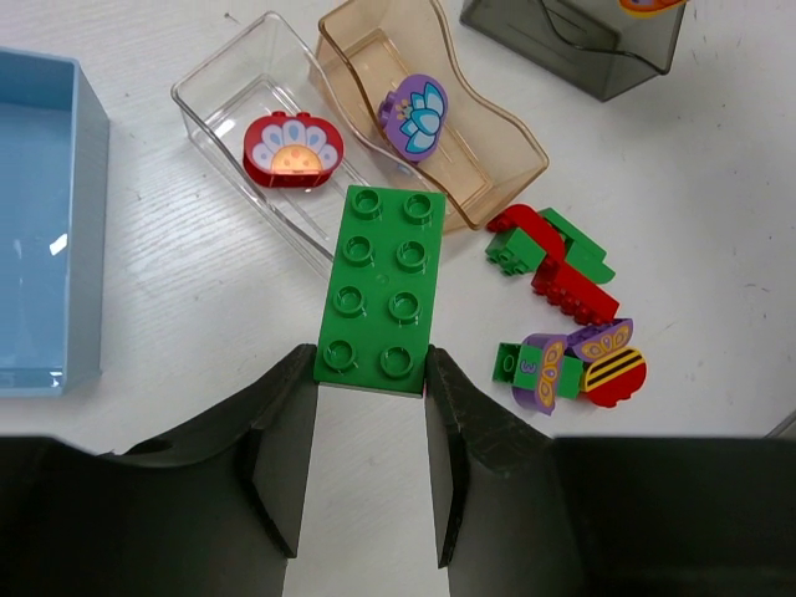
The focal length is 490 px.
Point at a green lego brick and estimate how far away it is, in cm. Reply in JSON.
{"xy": [382, 285], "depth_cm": 14.4}
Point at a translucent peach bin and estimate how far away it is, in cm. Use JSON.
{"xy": [374, 42], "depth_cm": 36.8}
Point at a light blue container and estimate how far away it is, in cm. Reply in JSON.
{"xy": [54, 121], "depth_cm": 29.6}
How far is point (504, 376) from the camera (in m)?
0.39
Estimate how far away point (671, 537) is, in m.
0.03
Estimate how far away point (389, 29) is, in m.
0.36
